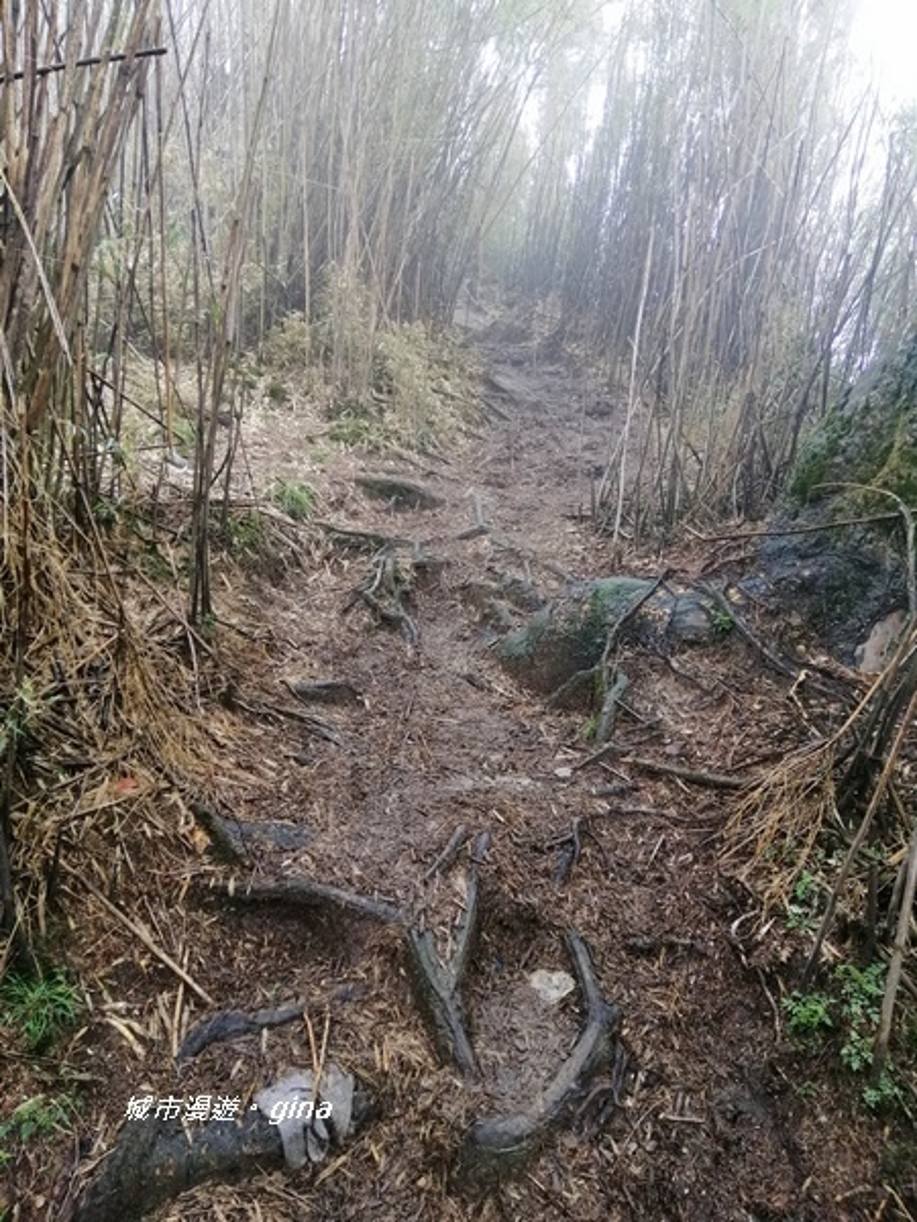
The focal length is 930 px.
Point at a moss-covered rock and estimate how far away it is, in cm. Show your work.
Position in the image: (594, 624)
Endpoints: (498, 654), (706, 599)
Span in the image = √((706 - 498)² + (654 - 599)²) = 215 px
Actual span ≈ 60.0 cm
Distance = focal length × actual span / span in the image = 930 × 60.0 / 215 = 259.5 cm
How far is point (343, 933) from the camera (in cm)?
162.8
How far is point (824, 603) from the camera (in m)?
2.302
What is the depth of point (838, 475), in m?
2.508
